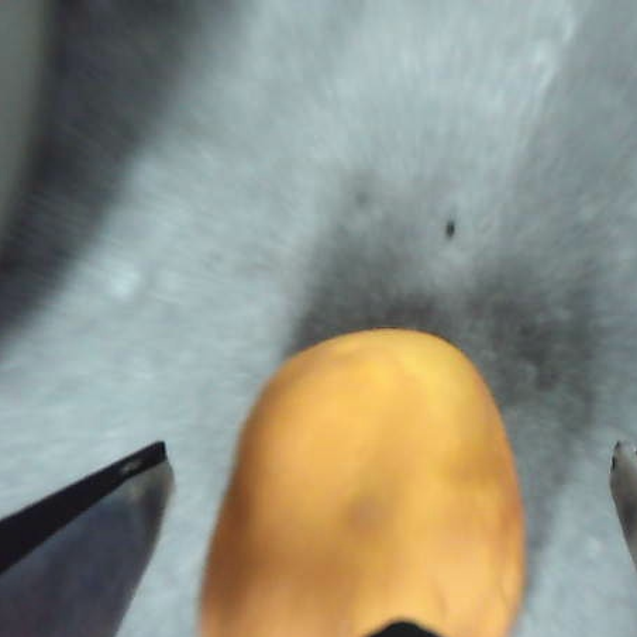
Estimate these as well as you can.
- Give the straight-line distance between the potato located at (369, 493) and the tool tip.
- 1.3 inches
